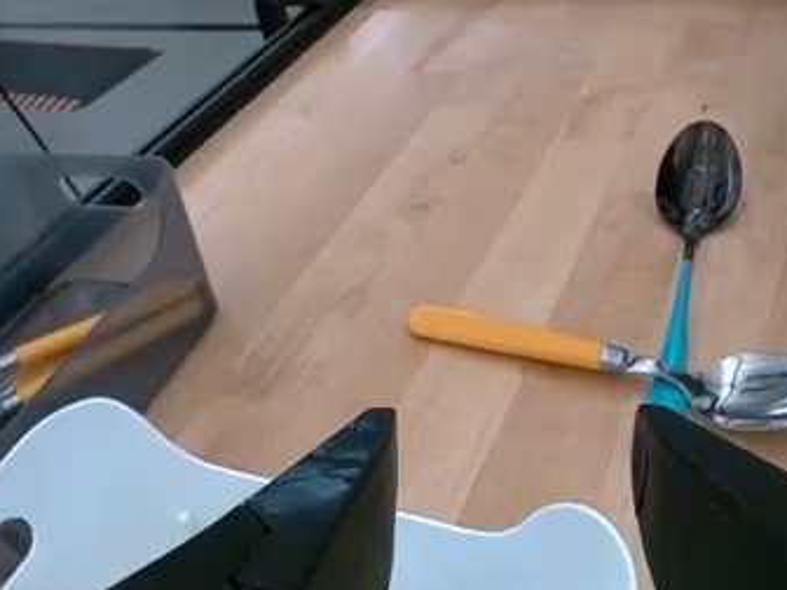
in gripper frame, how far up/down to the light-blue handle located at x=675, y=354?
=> Down 69 millimeters.
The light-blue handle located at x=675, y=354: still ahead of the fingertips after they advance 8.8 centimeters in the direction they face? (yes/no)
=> Yes.
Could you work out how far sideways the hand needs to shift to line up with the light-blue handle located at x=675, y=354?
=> Right 90 millimeters.
